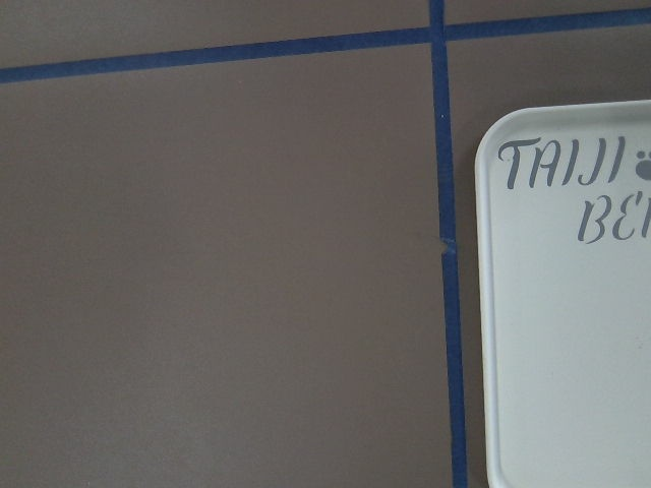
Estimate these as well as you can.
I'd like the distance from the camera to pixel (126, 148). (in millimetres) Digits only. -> 323
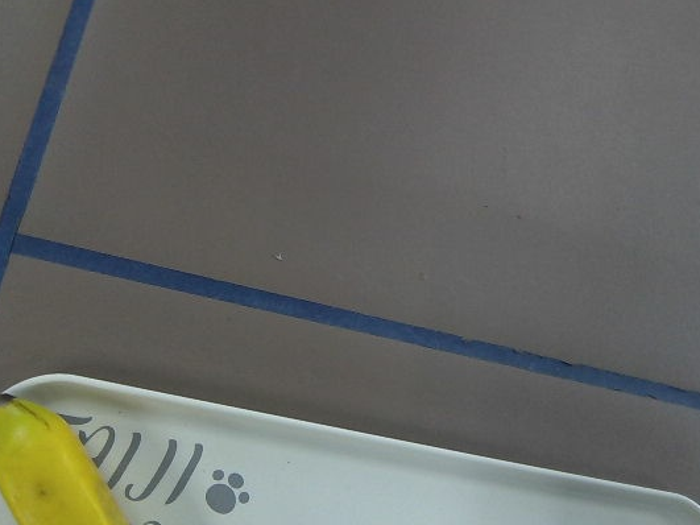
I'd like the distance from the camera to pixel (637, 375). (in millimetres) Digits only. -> 357
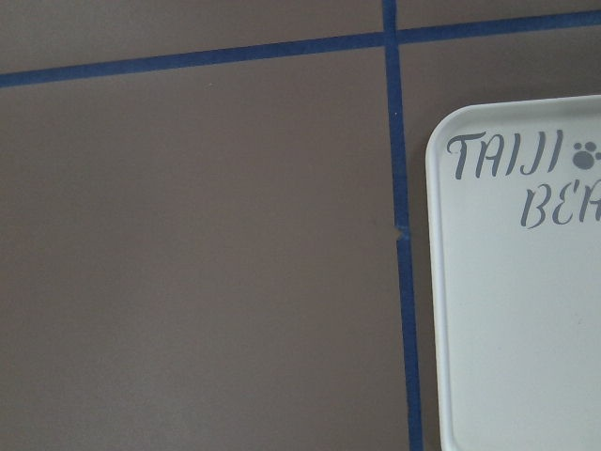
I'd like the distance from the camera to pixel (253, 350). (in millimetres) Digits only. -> 328
